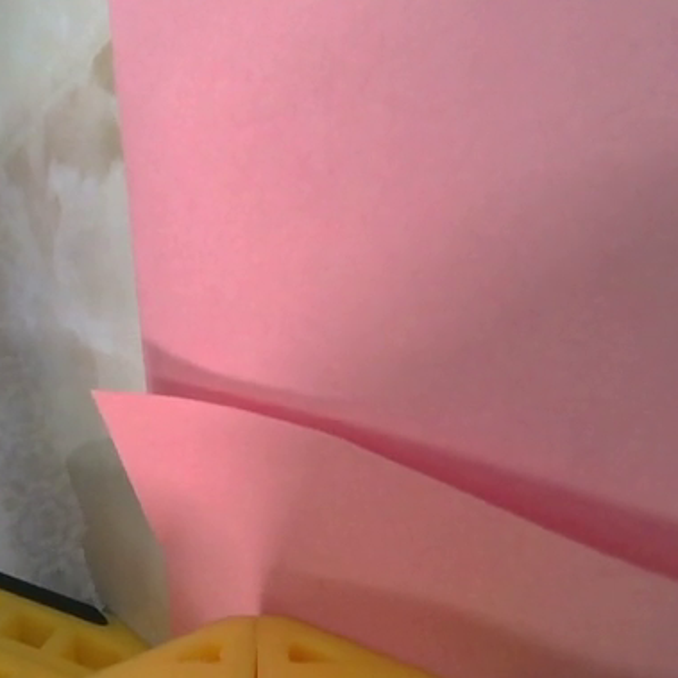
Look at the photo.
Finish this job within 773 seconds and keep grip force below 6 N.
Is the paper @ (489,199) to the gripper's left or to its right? Right.
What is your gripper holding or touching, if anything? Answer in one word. Paper
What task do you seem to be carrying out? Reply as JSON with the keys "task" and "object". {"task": "folding or lifting the edge", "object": "pink paper"}
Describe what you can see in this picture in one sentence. Pink paper with a raised flap near the bottom lies on a pale, marble-patterned surface, with yellow gripper fingers at the lower edge of the view.
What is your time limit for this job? 773 seconds
